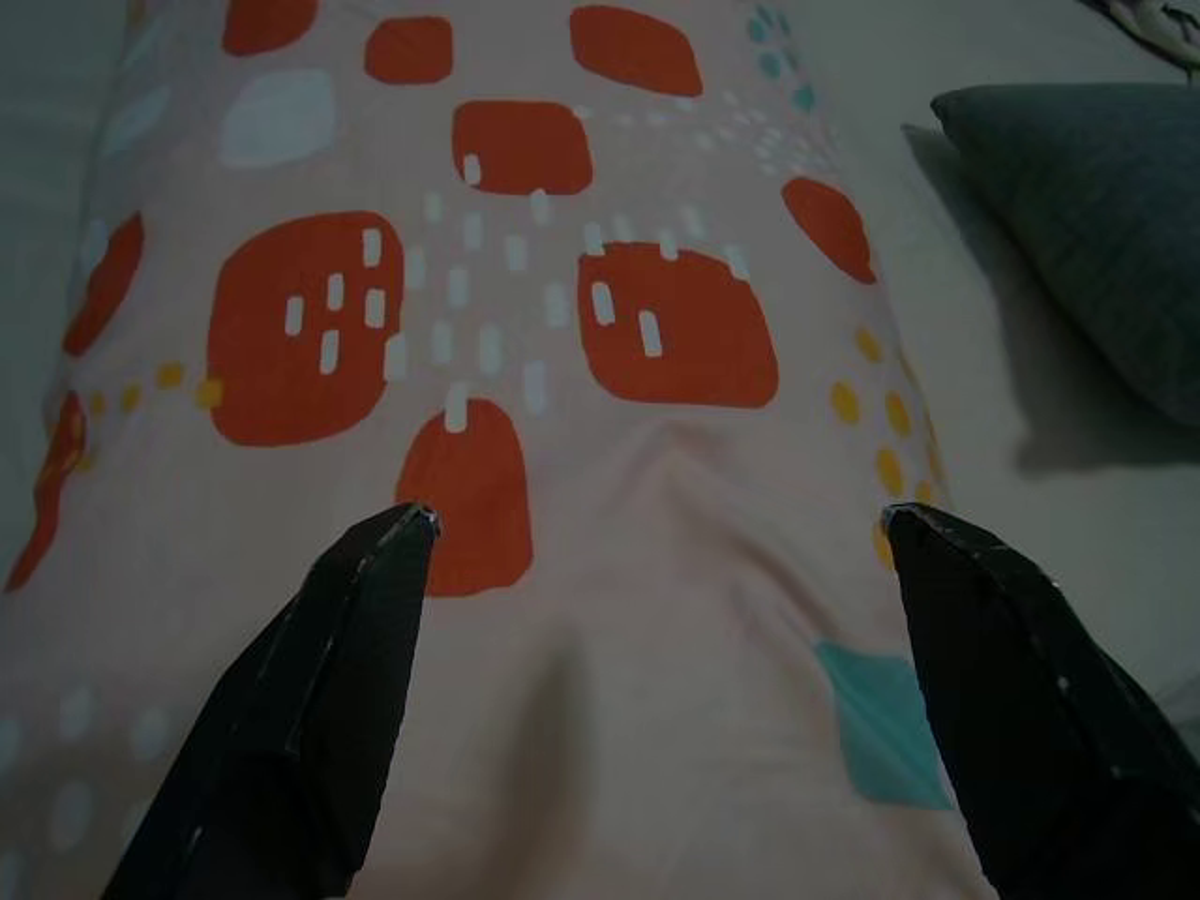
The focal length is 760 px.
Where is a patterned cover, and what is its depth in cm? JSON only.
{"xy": [563, 338], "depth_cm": 23.9}
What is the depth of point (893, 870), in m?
0.216
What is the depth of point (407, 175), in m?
0.275
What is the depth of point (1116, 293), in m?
0.390
